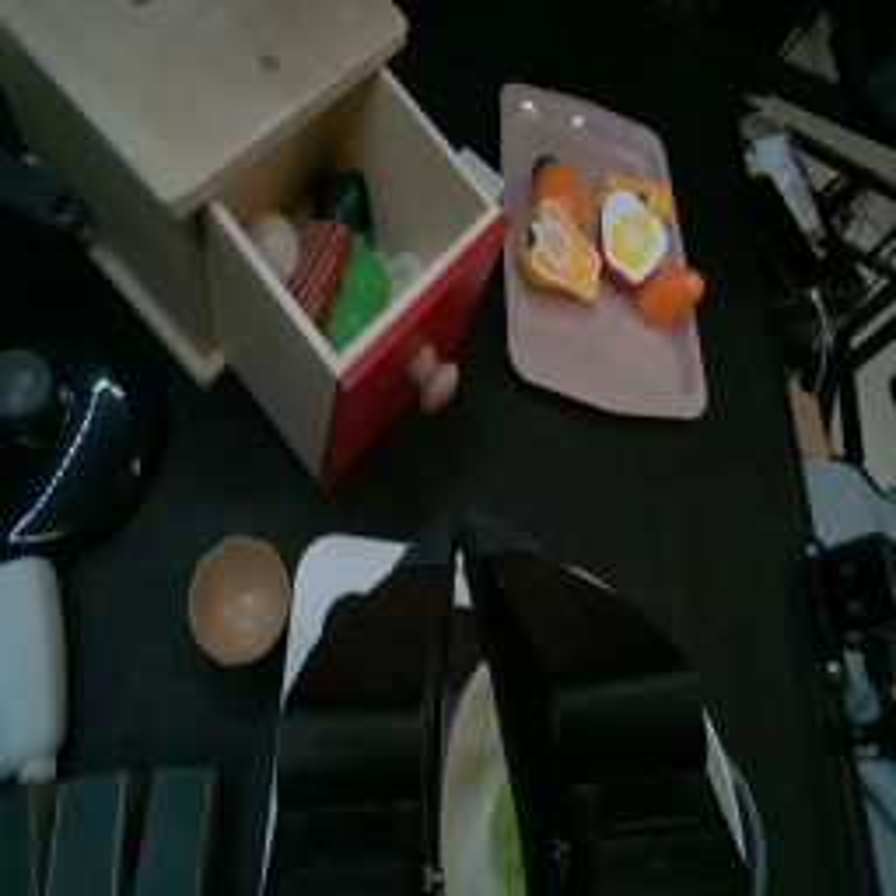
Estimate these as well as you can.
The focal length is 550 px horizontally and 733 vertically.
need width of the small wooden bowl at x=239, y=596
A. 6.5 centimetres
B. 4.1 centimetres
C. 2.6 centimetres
B.
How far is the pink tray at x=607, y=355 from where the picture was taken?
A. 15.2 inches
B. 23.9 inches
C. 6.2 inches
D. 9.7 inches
A.
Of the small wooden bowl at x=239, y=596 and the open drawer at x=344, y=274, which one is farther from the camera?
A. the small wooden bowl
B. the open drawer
B.
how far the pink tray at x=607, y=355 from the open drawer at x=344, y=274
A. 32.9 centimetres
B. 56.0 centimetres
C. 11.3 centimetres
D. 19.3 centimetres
D.
